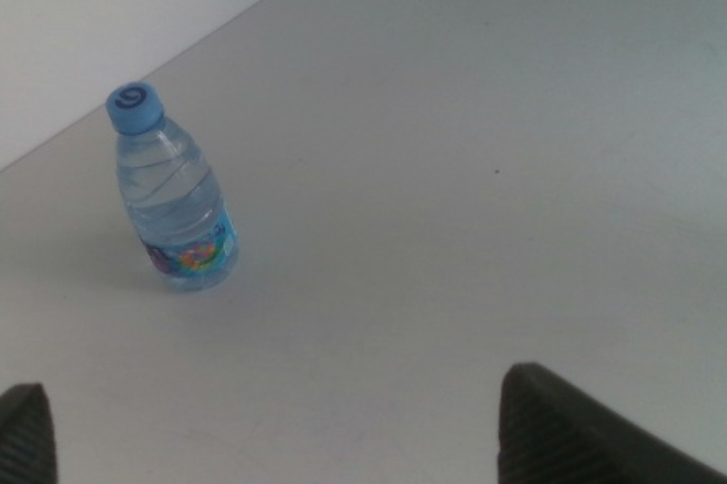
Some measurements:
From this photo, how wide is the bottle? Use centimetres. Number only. 6.0
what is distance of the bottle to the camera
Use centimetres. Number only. 46.6
